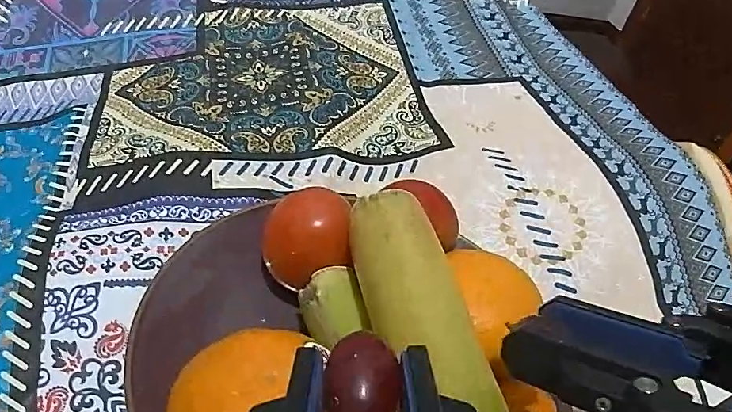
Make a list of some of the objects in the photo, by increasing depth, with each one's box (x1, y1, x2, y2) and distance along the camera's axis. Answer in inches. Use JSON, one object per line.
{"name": "red tomato", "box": [261, 187, 350, 289], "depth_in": 7.8}
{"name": "red tomato", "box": [385, 179, 459, 251], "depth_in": 8.8}

